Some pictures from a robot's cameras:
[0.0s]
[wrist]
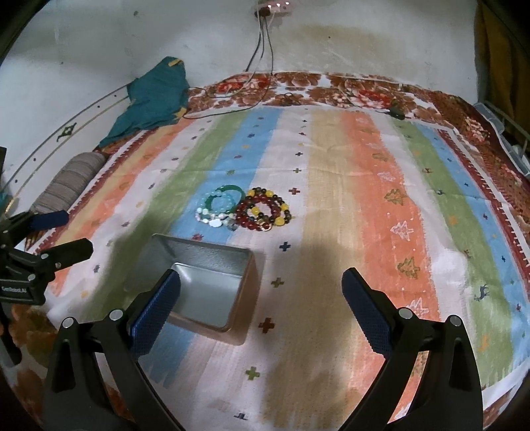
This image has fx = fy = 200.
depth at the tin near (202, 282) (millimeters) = 257
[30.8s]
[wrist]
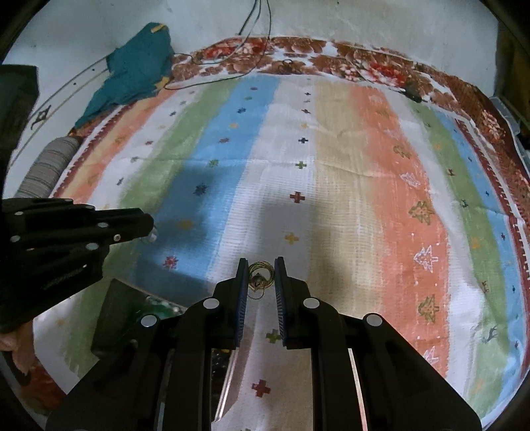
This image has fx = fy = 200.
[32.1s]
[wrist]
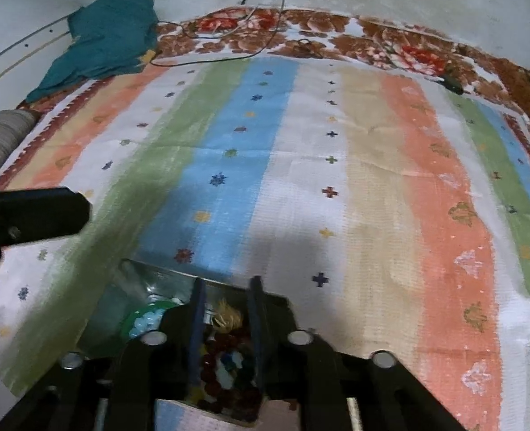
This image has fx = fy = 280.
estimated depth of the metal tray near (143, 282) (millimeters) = 226
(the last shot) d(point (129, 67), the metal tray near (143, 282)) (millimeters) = 722
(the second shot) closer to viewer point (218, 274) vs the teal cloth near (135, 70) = point (218, 274)
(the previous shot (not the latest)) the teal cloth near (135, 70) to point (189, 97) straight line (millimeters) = 424
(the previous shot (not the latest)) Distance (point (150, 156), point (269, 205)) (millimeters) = 273
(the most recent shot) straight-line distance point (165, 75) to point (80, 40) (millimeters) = 462
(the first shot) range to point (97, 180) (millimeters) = 538
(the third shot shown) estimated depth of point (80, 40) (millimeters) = 648
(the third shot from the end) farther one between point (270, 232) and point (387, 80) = point (387, 80)
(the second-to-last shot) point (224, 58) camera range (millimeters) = 627
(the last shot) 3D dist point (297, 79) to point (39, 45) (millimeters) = 1045
